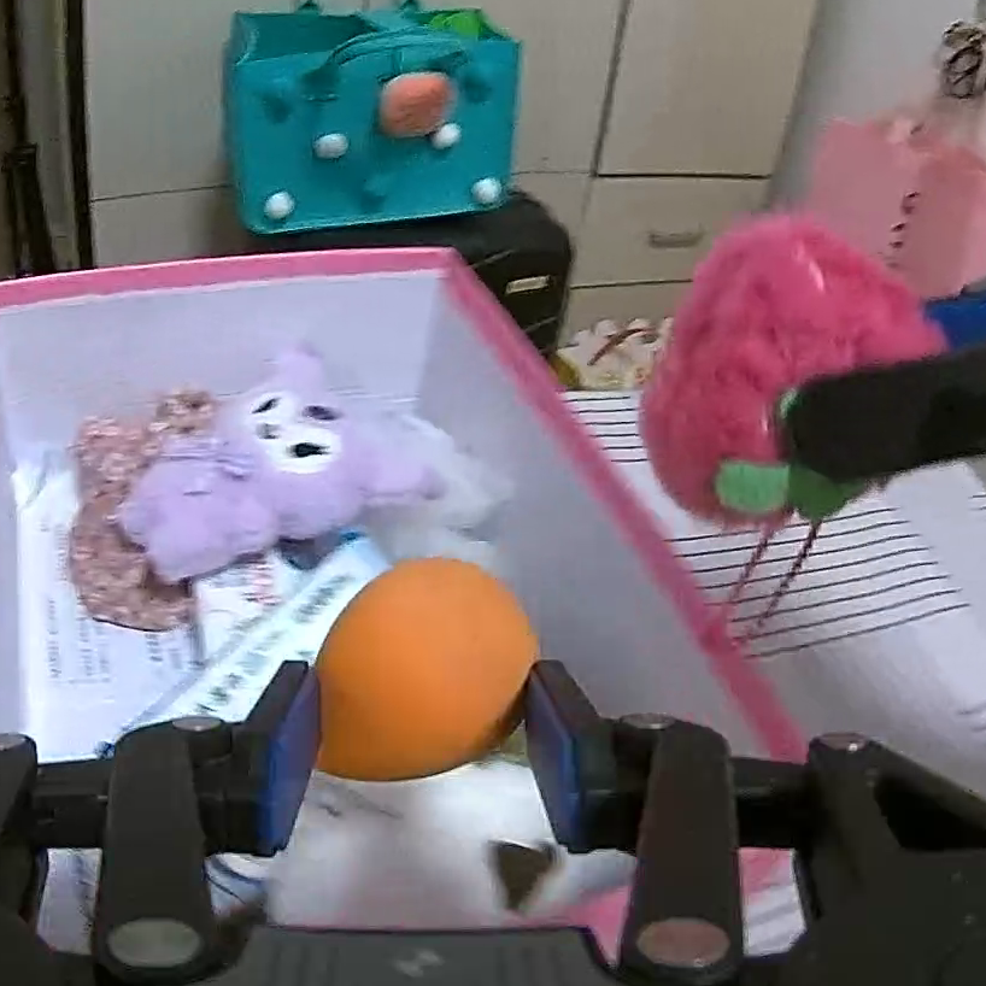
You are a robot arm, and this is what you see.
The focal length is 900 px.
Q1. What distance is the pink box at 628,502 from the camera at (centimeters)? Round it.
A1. 28cm

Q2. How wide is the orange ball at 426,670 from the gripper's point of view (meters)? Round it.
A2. 0.04m

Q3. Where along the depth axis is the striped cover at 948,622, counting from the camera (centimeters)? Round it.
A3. 40cm

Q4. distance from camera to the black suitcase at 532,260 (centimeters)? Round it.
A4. 99cm

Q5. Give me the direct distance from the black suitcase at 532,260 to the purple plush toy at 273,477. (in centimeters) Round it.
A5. 73cm

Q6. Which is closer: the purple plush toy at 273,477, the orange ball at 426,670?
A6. the orange ball

